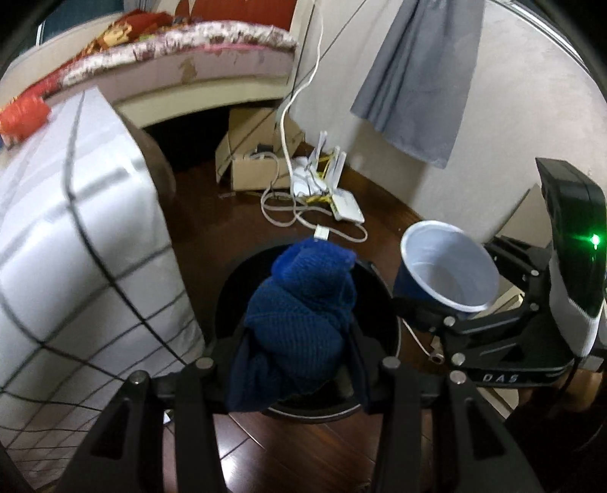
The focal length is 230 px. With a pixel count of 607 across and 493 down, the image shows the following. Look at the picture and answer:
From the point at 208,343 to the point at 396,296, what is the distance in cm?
18.7

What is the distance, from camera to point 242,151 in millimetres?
834

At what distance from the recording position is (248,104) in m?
0.736

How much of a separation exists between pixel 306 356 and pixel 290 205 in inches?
26.40

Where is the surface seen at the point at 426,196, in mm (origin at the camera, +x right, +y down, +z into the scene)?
(439, -209, 677)

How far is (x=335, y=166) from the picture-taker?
72.2cm

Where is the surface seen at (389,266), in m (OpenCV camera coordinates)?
(0.275, 0.022, 0.651)

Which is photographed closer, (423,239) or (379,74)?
(423,239)

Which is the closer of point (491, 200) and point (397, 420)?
point (397, 420)

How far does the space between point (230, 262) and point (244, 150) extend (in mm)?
714

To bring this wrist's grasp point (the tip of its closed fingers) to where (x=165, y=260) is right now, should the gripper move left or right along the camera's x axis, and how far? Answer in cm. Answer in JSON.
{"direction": "left", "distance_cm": 5.8}

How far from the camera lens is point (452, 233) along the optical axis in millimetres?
158

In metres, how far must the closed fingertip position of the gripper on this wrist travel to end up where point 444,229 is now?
0.134

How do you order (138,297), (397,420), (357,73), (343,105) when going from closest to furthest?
1. (397,420)
2. (138,297)
3. (357,73)
4. (343,105)

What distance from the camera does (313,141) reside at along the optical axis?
87.5cm

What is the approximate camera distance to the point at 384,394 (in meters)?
0.063

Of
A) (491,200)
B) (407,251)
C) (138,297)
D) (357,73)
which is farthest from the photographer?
(357,73)

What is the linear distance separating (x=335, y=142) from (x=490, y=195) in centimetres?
59.5

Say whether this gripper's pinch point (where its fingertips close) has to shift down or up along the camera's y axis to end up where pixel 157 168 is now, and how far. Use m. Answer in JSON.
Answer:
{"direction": "up", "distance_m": 0.071}

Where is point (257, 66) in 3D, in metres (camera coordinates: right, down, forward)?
(-0.129, -0.639, 0.568)

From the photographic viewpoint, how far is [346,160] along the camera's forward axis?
2.704 ft

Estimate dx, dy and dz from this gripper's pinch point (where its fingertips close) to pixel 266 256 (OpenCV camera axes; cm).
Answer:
(-4.0, -3.7, 17.9)

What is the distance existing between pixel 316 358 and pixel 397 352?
19.7cm

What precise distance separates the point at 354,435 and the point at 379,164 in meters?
0.808

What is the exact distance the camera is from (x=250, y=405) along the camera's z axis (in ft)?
0.292

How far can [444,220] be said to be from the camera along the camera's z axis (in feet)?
2.202

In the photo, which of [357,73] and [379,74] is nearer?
[379,74]
